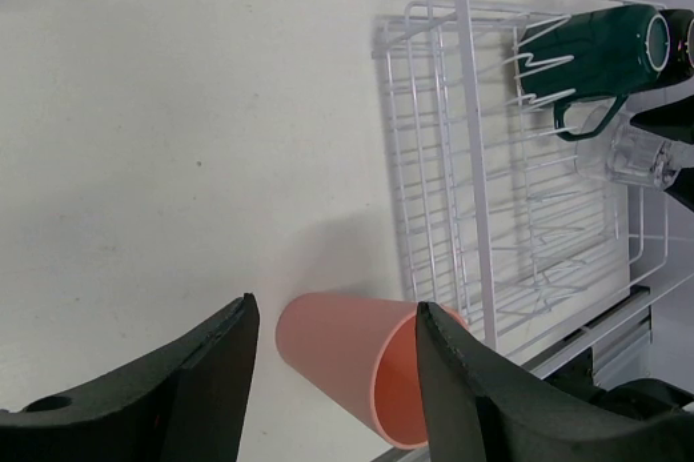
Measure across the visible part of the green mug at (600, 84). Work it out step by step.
Physical size ≈ 10.2 cm
Edges: (586, 13), (608, 124)
Apparent size = √((608 − 586)² + (124 − 13)²) = 113 px
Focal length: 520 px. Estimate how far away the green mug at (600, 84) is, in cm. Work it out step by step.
Distance from the camera = focal length × physical size / apparent size = 520 × 10.2 / 113 = 46.9 cm
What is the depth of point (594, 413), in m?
0.073
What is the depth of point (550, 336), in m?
0.633
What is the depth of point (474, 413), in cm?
7.7
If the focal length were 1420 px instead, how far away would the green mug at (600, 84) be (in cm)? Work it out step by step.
Distance from the camera = focal length × physical size / apparent size = 1420 × 10.2 / 113 = 128.2 cm
